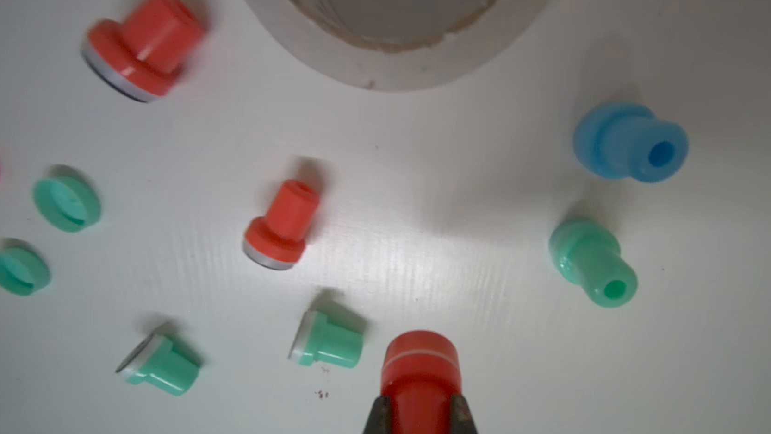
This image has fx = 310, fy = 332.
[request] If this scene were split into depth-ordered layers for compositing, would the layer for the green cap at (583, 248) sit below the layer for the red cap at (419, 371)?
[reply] yes
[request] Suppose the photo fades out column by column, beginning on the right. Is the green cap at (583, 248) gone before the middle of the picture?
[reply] yes
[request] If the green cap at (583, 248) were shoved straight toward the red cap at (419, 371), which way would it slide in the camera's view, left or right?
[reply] left
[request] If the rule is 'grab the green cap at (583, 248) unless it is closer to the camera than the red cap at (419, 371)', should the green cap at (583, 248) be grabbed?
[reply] yes
